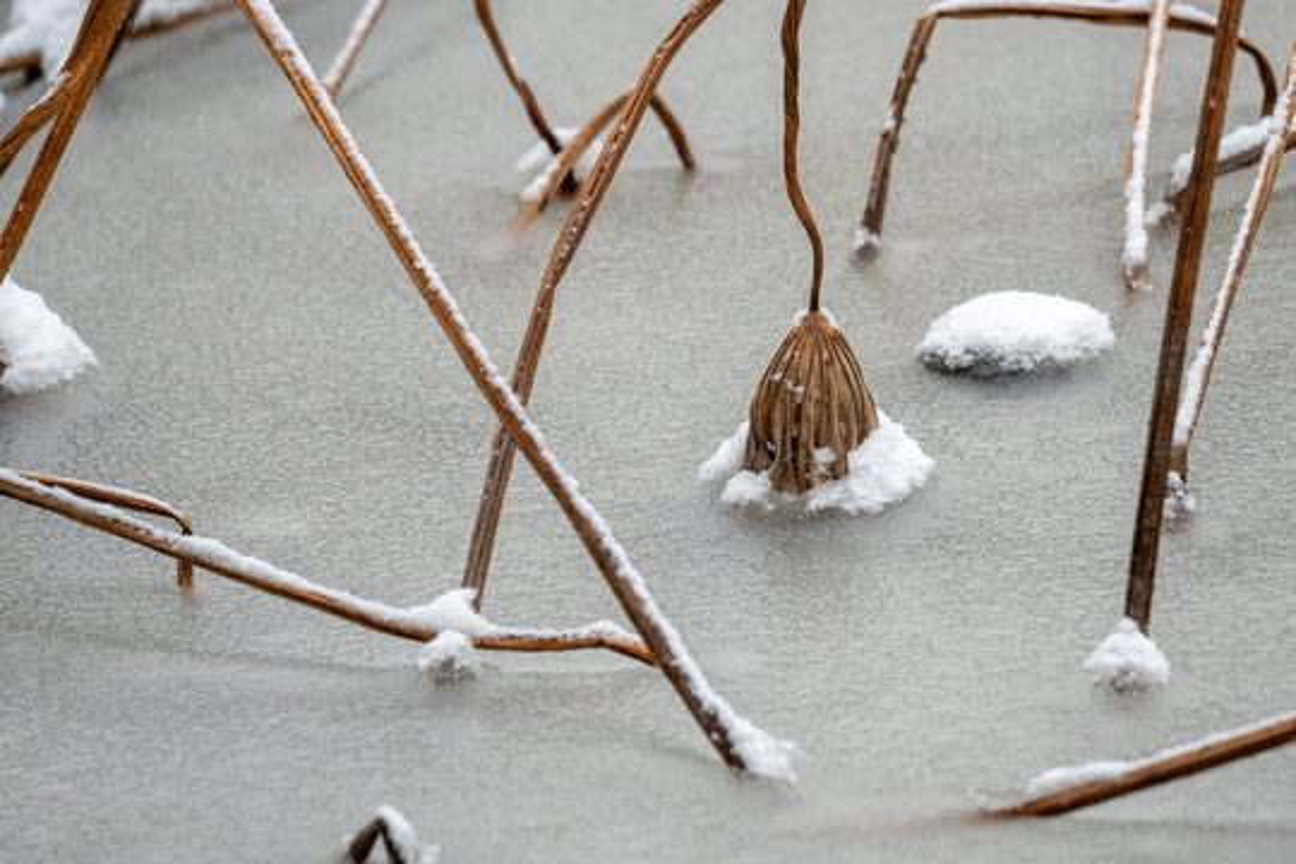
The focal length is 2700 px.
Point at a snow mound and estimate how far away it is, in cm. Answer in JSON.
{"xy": [848, 495], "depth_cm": 134.7}
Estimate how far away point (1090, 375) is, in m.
1.45
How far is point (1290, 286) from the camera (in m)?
1.51
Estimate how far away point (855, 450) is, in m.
1.37
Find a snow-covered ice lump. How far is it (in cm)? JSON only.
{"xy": [1016, 334], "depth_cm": 145.5}
